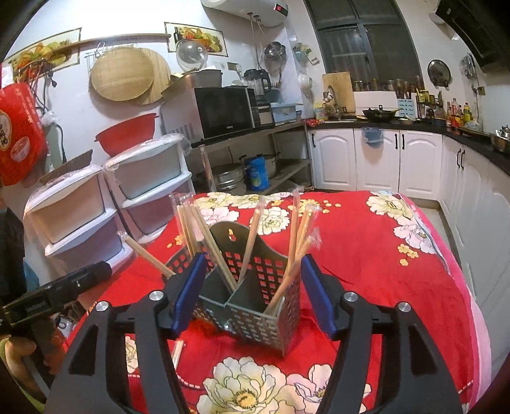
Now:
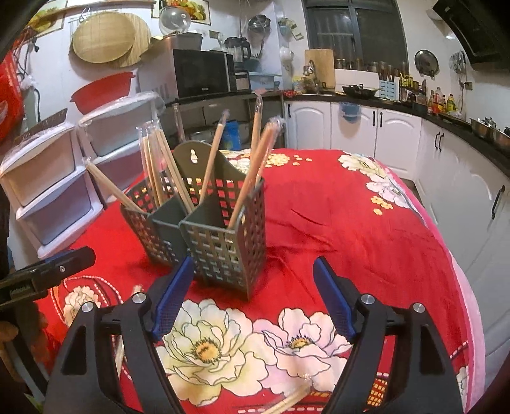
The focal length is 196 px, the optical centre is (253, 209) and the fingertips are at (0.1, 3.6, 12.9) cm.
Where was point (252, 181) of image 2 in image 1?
[292, 273]
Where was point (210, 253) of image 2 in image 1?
[251, 324]
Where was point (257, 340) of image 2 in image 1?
[289, 391]
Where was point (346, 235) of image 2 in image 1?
[373, 293]
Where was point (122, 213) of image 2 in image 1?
[163, 280]
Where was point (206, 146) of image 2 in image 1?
[244, 228]
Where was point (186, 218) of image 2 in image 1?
[230, 299]
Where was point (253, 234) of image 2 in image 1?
[290, 308]
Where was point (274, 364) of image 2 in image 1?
[302, 409]
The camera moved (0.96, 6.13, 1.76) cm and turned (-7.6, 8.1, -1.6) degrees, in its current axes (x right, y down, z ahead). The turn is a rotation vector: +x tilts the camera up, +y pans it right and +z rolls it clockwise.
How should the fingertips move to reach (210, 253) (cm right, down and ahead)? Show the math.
In image 1: (251, 324)
Lens distortion: too large to triangulate
Depth by eye ≈ 19.2 cm
Right of the camera = (x − centre x) × depth ÷ focal length = (210 − 253) × 19.2 ÷ 196 = -4.2 cm
Down from the camera = (y − centre y) × depth ÷ focal length = (253 − 209) × 19.2 ÷ 196 = 4.3 cm
From the fingertips = (right, down, depth) − fingertips = (-4.2, 4.3, 19.2) − (0.1, 3.6, 12.9) = (-4.3, 0.7, 6.3) cm
Would the fingertips close on that exact spot? no
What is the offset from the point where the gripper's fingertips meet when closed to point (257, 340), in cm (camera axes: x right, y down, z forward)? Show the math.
In image 1: (289, 391)
Lens distortion: too large to triangulate
Depth by eye ≈ 16.8 cm
Right of the camera ≈ 0.4 cm
Down from the camera ≈ 13.4 cm
From the fingertips = (right, down, depth) − fingertips = (0.4, 13.4, 16.8) − (0.1, 3.6, 12.9) = (0.3, 9.8, 3.9) cm
Would the fingertips close on that exact spot? no
